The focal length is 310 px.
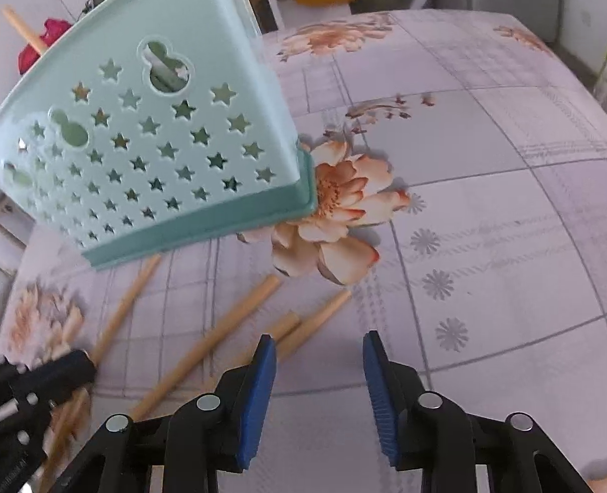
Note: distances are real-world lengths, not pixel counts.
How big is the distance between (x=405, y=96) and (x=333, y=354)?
0.658ft

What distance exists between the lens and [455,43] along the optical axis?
0.852ft

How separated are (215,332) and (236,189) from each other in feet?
0.24

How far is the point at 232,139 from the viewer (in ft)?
0.42

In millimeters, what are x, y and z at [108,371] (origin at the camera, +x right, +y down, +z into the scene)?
(-124, 75, 154)

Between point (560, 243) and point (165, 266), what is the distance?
0.760ft

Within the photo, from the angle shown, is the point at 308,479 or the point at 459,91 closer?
the point at 308,479

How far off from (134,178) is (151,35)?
0.258 ft

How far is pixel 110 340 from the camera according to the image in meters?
0.17

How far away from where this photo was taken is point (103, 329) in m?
0.17

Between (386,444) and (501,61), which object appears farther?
(501,61)

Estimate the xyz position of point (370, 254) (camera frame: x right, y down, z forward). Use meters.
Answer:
(0.033, 0.004, 0.149)

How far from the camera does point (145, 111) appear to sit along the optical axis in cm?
11.0

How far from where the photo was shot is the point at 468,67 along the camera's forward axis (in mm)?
226

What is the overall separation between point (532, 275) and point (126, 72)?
0.650 ft

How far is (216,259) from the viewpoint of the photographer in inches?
6.84

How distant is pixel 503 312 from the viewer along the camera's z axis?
0.11 meters

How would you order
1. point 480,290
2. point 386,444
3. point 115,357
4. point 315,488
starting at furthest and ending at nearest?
point 115,357
point 480,290
point 315,488
point 386,444

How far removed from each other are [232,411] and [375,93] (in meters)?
0.24

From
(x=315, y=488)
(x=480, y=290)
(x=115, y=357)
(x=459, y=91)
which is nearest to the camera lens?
(x=315, y=488)

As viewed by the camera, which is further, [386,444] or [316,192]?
[316,192]

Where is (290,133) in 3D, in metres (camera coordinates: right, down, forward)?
(-0.007, -0.059, 0.152)

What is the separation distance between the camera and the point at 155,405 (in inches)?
5.26
